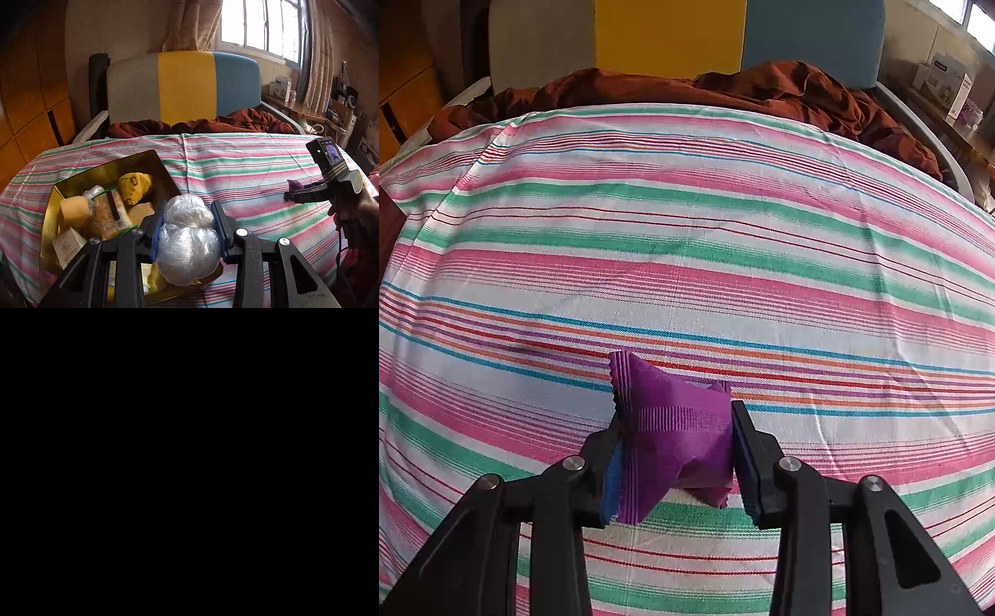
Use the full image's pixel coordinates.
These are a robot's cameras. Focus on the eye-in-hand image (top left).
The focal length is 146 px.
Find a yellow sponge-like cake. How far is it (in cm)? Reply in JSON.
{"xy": [135, 188], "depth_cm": 22.8}
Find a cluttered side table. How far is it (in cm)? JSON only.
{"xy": [299, 109], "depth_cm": 89.5}
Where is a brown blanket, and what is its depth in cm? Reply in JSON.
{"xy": [213, 124], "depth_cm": 49.8}
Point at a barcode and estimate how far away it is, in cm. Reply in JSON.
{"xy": [121, 223], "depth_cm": 17.5}
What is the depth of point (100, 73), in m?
0.775
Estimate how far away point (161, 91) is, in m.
0.845
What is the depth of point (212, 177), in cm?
32.7
